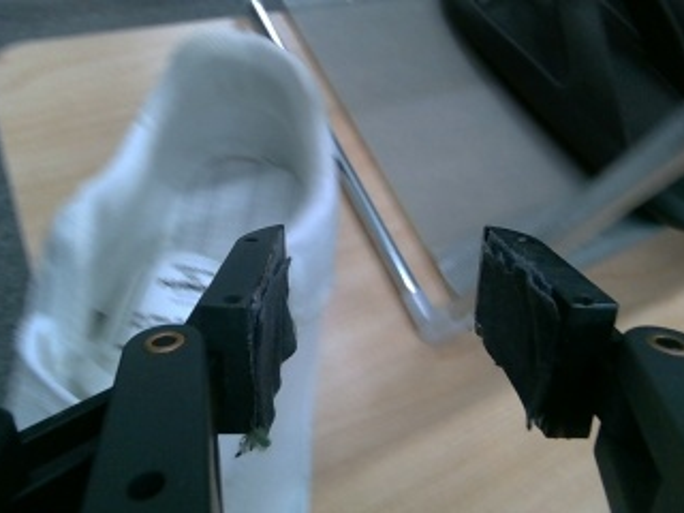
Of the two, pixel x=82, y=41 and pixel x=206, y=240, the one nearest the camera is pixel x=206, y=240.
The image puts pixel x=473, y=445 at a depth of 0.219 metres.
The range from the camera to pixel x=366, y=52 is 0.312 metres.
